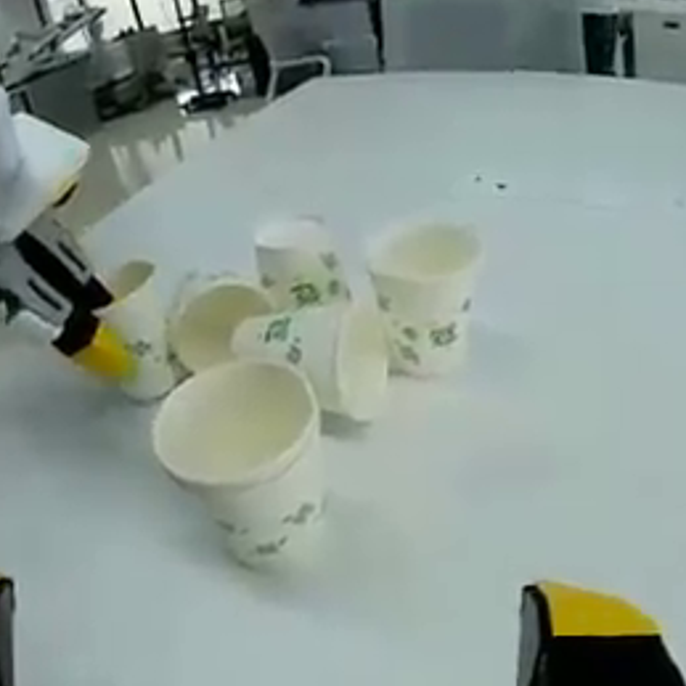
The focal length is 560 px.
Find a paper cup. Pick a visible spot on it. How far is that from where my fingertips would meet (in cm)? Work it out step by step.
Where the fingertips would meet: pixel (311, 547), depth ≈ 12.8 cm
Paper cup: pixel (297, 260), depth ≈ 37.5 cm
Ahead = object depth − fingertip depth = 37.5 − 12.8 = 24.7 cm
Right of the fingertips ≈ 1.1 cm
Down from the fingertips ≈ -9.5 cm
Total distance = √(ahead² + right² + down²) = √(24.7² + 1.1² + (-9.5)²) = 26.5 cm
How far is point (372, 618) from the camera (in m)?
0.236
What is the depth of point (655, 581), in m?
0.201
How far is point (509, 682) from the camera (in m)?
0.190
